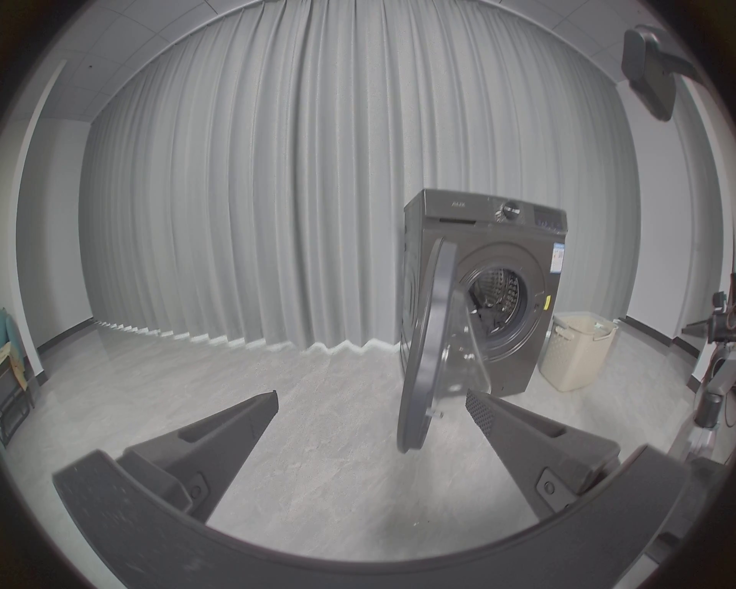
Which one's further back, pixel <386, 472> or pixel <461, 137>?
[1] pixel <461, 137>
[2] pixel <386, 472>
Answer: [1]
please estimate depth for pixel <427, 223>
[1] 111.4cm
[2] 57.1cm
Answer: [2]
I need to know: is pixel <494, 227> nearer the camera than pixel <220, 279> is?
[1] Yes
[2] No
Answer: [1]
